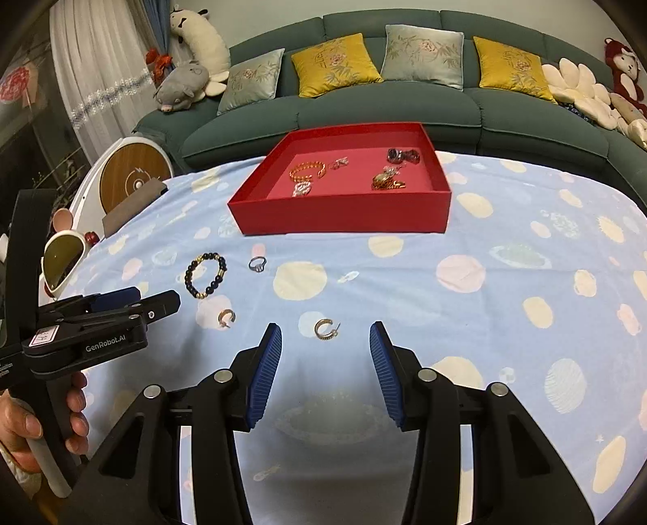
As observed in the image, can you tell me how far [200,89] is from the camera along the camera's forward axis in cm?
109.4

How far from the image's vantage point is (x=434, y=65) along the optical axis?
2.662ft

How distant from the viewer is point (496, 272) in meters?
0.190

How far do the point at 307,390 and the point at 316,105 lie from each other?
39.79 inches

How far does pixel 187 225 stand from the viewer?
355 millimetres

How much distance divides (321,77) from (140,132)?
1089 mm

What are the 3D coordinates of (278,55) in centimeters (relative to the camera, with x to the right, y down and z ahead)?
(-26.4, -120.5, 106.5)

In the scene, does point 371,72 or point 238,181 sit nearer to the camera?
point 238,181

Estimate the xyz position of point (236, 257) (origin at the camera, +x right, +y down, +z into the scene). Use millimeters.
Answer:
(-101, -6, 279)

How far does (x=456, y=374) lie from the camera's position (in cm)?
14.4

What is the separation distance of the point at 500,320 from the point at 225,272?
274 mm

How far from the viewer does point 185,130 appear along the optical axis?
3.610 feet

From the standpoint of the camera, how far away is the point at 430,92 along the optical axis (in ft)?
2.457

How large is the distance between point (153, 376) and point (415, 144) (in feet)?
1.636

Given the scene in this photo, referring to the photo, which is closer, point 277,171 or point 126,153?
point 277,171

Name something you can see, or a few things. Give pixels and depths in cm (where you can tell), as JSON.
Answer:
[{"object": "desk", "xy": [487, 324], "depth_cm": 16.1}, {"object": "hoop earring", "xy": [325, 329]}]

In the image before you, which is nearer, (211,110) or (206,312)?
(206,312)

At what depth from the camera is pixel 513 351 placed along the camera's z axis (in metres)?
0.139
